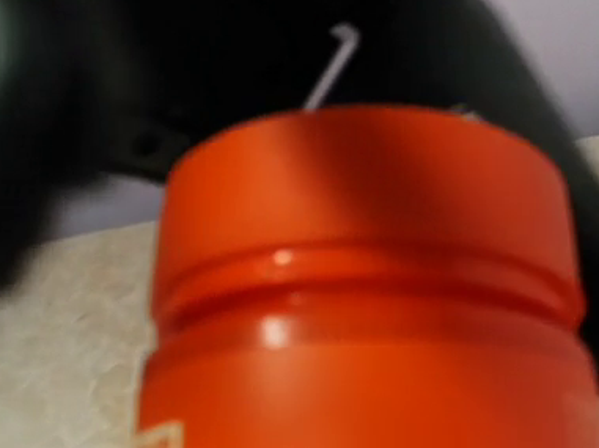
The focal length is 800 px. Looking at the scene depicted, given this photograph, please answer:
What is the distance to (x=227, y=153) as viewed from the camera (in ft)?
0.25

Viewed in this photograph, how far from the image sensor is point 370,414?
62 mm

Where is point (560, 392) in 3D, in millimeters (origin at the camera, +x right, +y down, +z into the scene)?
(23, 15, 68)

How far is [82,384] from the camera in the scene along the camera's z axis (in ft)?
1.68

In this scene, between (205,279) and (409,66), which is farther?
(409,66)

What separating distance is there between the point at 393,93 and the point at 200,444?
3.29 inches

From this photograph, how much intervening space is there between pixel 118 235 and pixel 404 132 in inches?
23.98

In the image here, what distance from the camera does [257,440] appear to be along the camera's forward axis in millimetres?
63

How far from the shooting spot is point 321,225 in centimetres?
7.0

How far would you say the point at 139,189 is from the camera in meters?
0.69

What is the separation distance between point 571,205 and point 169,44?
0.214 feet

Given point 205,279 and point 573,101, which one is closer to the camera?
point 205,279

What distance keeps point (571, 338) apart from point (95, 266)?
582mm

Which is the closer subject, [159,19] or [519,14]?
[159,19]

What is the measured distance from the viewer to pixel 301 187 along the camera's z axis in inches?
2.82

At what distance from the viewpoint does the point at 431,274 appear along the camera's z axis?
68 millimetres

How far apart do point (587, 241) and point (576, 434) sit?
0.152ft

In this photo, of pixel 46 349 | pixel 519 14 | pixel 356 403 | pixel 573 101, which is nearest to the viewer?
pixel 356 403

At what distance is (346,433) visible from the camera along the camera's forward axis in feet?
0.20

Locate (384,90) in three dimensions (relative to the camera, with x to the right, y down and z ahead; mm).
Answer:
(15, -23, 137)

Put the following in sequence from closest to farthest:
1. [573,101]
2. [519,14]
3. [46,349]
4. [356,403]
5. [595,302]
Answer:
[356,403], [595,302], [46,349], [519,14], [573,101]

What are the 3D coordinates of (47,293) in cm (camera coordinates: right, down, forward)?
(-19.1, 5.3, 59.8)
